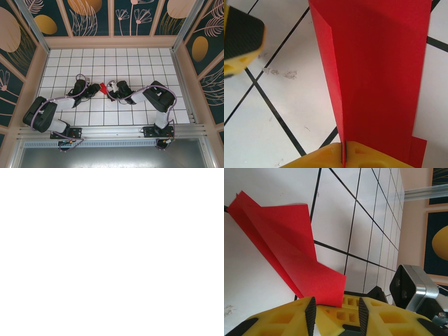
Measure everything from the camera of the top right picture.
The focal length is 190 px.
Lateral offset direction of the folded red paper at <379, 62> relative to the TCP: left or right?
Right

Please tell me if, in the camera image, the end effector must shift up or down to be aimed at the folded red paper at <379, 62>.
Up

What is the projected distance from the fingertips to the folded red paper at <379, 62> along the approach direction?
Approximately 1.5 inches

